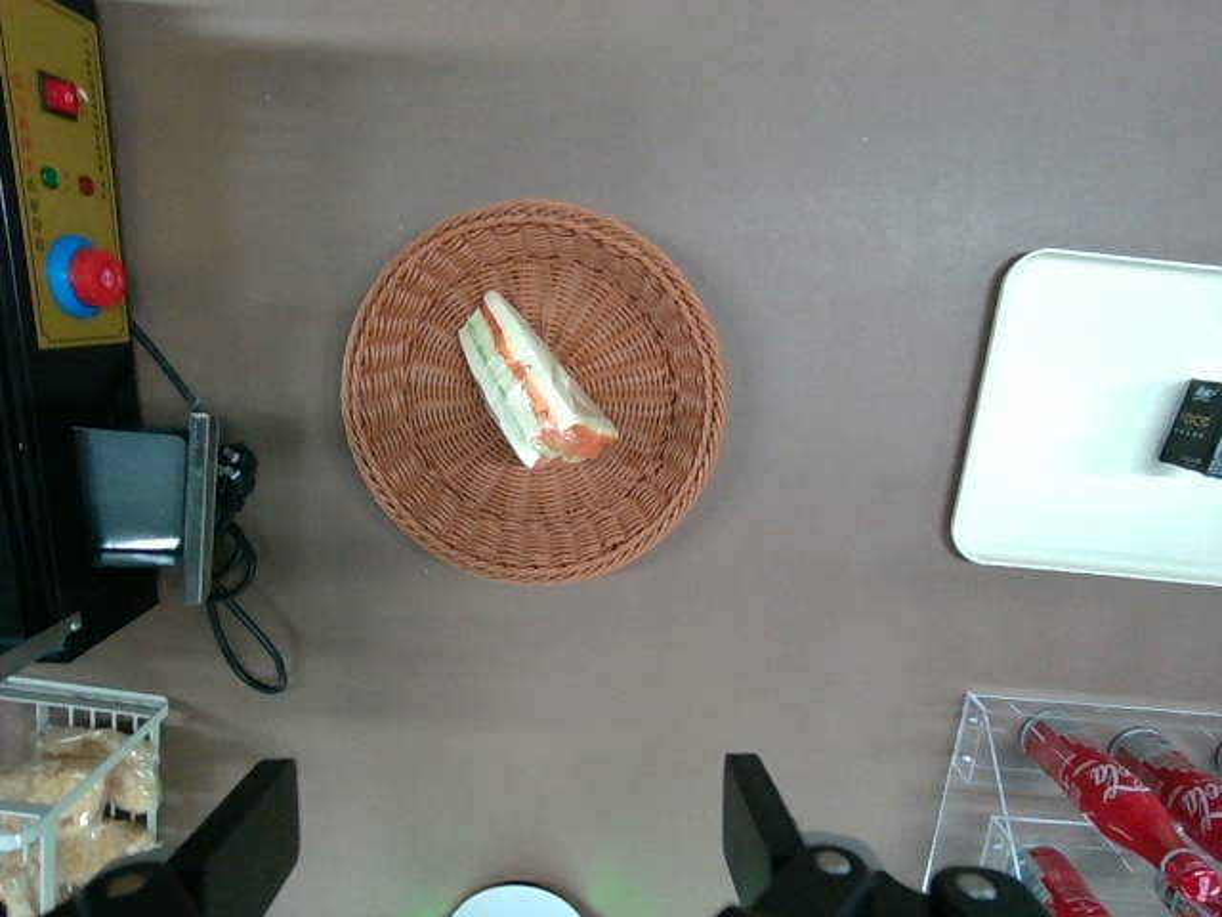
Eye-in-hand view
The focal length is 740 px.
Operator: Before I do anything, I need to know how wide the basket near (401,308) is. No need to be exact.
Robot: Roughly 0.29 m.
